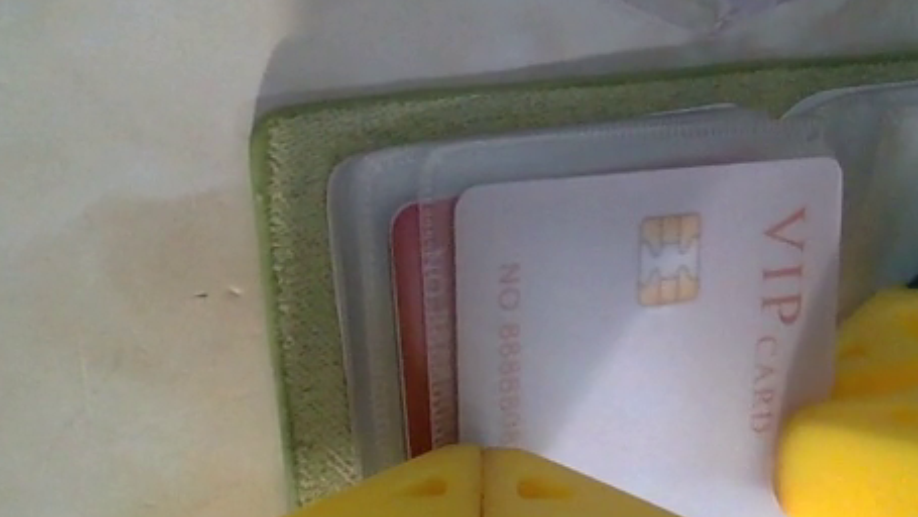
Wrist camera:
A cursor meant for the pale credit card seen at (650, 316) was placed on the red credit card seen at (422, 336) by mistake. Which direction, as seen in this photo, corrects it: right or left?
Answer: Right.
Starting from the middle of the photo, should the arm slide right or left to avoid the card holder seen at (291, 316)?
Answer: Right.
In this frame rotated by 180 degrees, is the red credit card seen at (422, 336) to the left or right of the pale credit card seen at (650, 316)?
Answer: Right.
